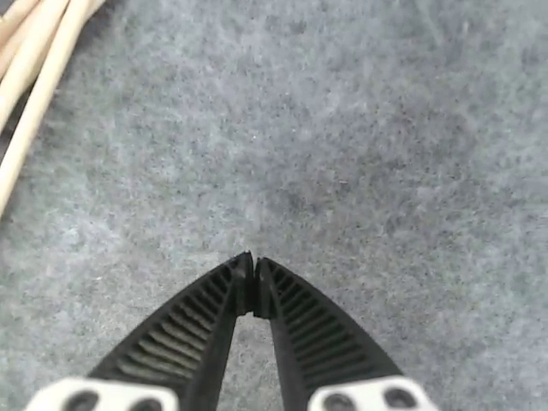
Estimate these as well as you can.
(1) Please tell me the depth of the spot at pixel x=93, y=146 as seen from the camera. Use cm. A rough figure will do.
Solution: Around 14 centimetres.
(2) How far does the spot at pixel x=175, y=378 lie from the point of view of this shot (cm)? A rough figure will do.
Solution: Looks like 8 centimetres.
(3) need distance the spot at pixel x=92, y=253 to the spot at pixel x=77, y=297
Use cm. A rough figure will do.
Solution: Looks like 2 centimetres.
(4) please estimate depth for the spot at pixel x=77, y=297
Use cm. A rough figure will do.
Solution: About 15 centimetres from the camera.
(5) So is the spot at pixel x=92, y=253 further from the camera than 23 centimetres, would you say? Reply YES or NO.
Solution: NO
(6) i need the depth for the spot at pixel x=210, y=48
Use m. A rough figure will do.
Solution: It's about 0.14 metres away.
